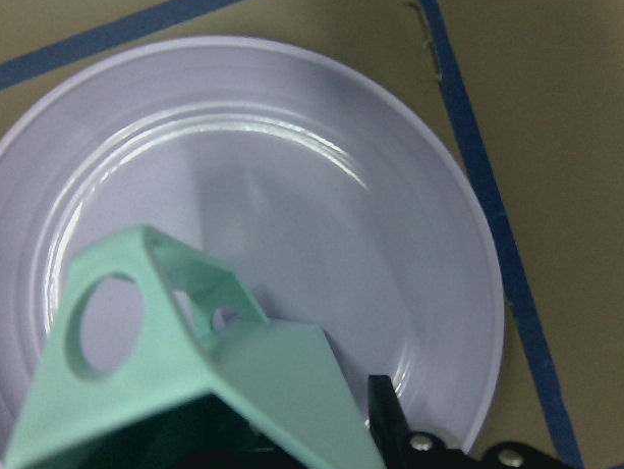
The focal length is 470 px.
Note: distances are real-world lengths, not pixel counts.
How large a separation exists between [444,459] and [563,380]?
115mm

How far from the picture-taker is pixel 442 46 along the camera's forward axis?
0.612ft

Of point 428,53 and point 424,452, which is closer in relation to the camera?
point 424,452

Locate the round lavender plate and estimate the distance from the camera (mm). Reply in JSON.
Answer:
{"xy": [318, 193], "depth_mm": 186}

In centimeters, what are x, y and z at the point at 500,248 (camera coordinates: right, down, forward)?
(7.6, 0.6, 19.2)

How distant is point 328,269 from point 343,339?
0.029 meters

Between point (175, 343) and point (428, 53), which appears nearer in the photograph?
point (175, 343)

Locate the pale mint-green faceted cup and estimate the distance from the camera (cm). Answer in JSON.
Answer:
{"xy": [236, 375], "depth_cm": 10.0}

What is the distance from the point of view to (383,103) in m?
0.167

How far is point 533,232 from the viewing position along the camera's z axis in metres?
0.192

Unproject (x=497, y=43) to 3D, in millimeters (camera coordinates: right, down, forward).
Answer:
(73, -75, 186)

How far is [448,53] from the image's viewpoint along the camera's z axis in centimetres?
18.7

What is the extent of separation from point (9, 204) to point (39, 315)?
45 millimetres

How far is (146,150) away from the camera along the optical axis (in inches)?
7.19

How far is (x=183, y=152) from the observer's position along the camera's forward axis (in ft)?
0.604

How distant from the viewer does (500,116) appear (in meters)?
0.189

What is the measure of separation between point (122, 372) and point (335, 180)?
11.0 cm

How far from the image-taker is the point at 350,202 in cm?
18.5

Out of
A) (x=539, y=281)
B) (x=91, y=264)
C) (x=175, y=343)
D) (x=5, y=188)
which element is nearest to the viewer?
(x=175, y=343)
